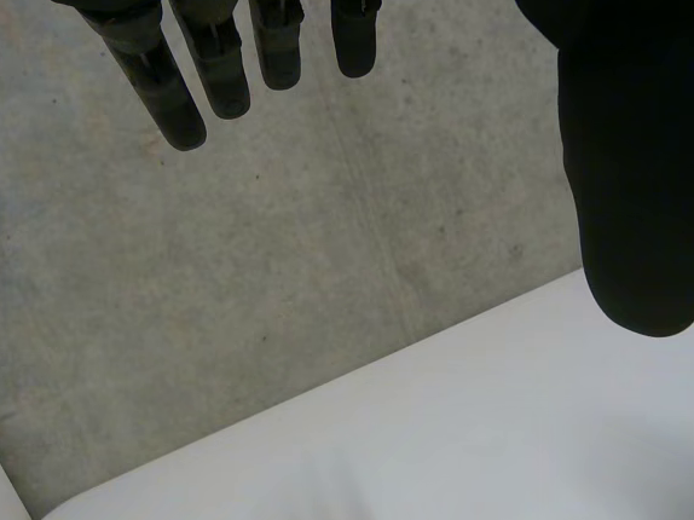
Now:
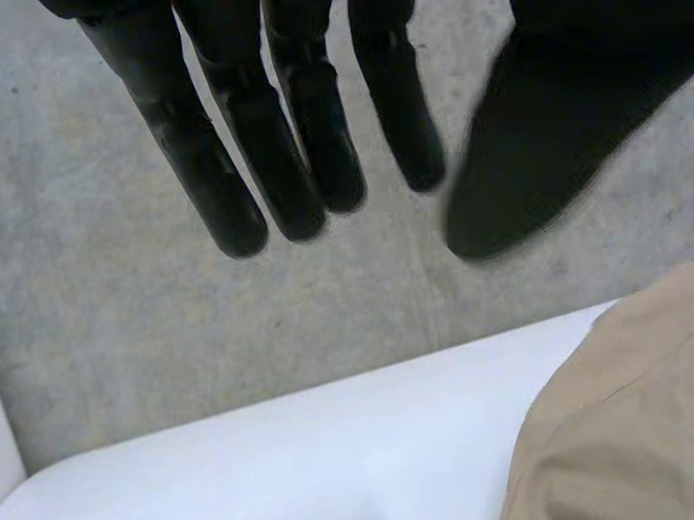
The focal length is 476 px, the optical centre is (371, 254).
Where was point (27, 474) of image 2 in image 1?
out of view
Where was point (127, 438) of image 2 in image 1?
[129, 468]
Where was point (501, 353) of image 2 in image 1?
[474, 339]
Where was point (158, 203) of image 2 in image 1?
[132, 237]
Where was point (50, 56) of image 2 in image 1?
out of view
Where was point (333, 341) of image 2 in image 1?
[318, 347]
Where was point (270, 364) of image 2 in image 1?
[261, 377]
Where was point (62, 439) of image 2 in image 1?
[63, 480]
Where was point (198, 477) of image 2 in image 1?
[216, 496]
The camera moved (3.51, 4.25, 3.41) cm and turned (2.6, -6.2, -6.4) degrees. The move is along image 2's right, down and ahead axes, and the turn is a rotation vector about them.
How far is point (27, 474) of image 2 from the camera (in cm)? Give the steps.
In image 1: out of view, so can't triangulate
Estimated depth ≈ 60.8 cm
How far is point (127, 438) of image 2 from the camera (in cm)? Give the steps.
In image 1: (129, 468)
Lens distortion: small
With the camera's turn undone = (129, 468) rotated by (-2.6, 6.2, 6.4) degrees = (164, 458)
Disparity in x = 164 - 127 = 37 px
Pixels from centre = 164 - 371 = -207 px
Depth = (focal length * move right - pixels from centre * move ahead) / disparity = (476 * 3.51 - (-207) * 3.41) / 37 = (1670.76 - (-705.87)) / 37 = 2376.63 / 37 = 64.2 cm
